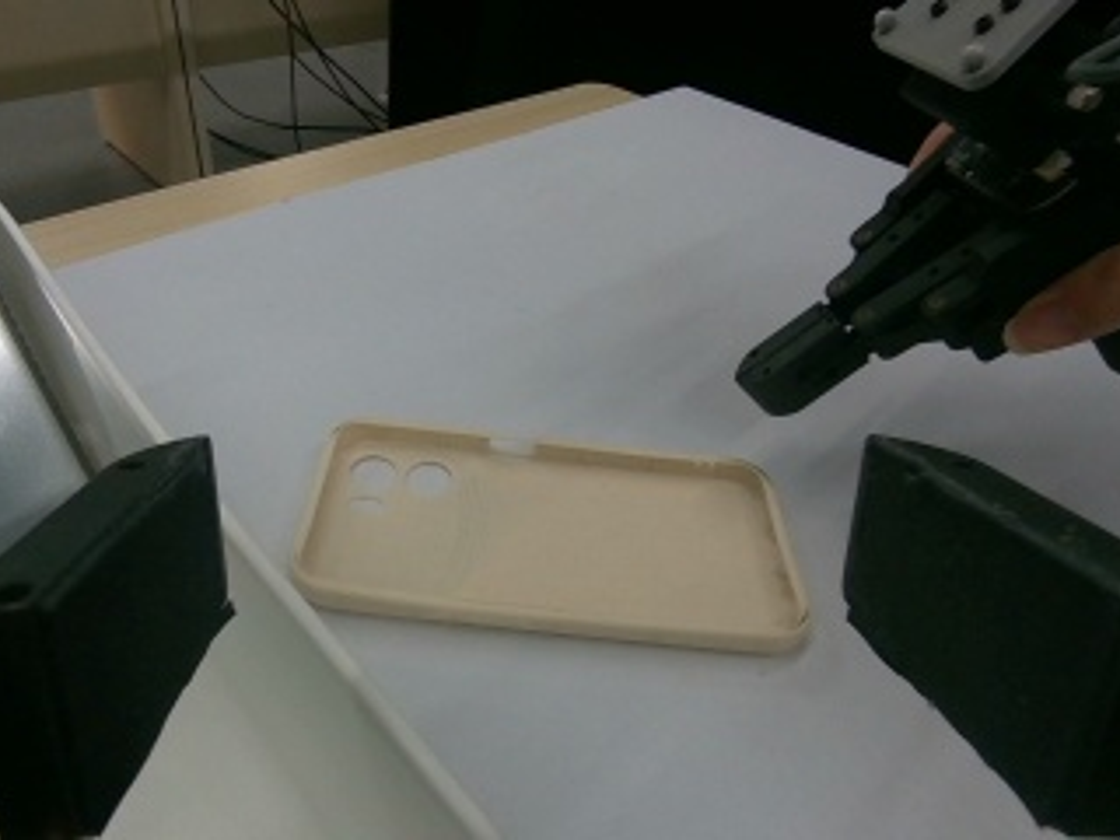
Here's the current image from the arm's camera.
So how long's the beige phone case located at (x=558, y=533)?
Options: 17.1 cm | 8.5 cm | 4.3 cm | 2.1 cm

17.1 cm

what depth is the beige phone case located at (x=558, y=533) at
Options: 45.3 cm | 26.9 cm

26.9 cm

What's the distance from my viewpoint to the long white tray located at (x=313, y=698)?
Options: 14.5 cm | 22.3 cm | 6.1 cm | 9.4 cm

14.5 cm

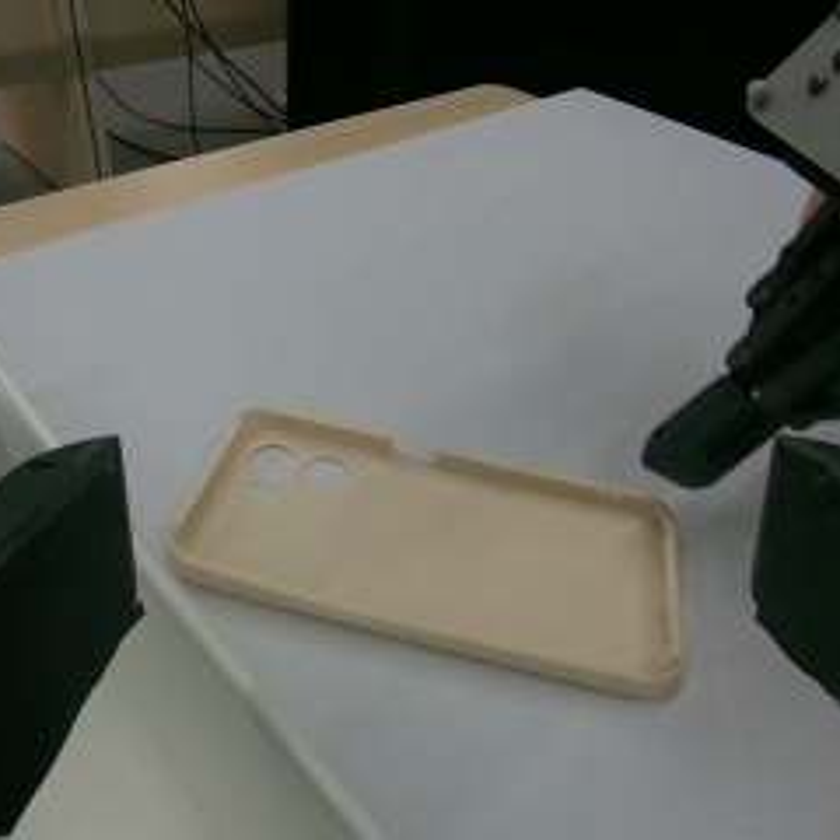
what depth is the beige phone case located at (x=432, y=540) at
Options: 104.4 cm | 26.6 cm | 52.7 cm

26.6 cm

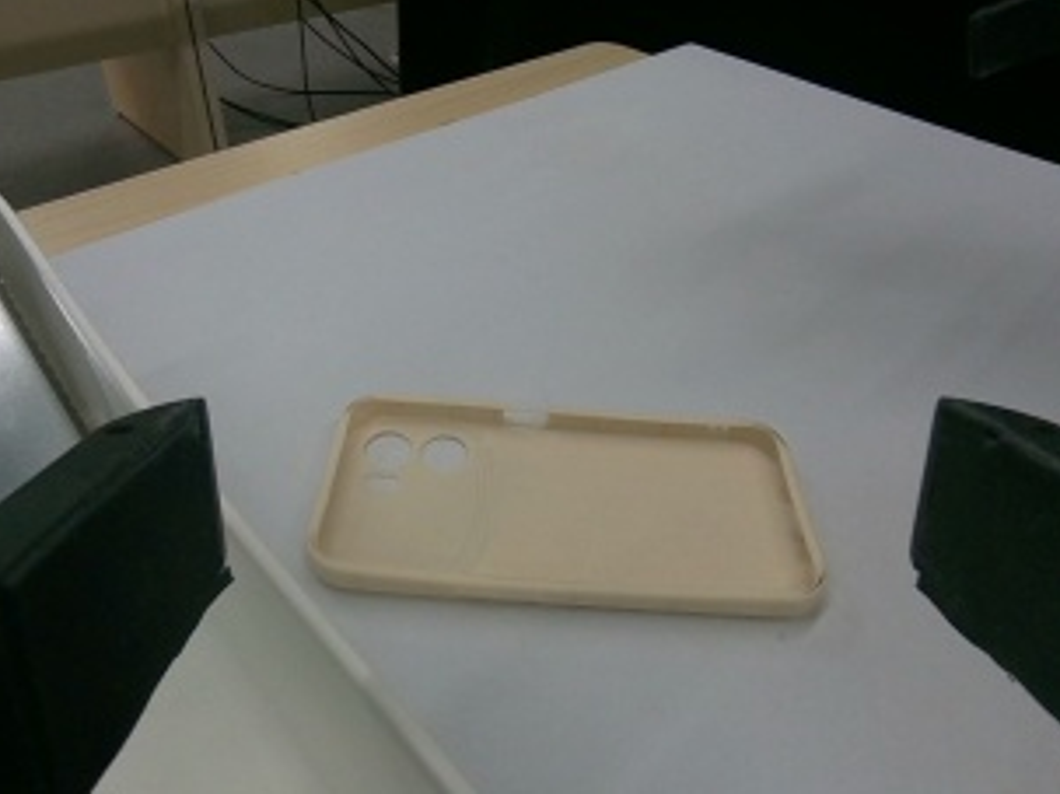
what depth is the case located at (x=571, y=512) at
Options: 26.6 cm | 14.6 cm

26.6 cm

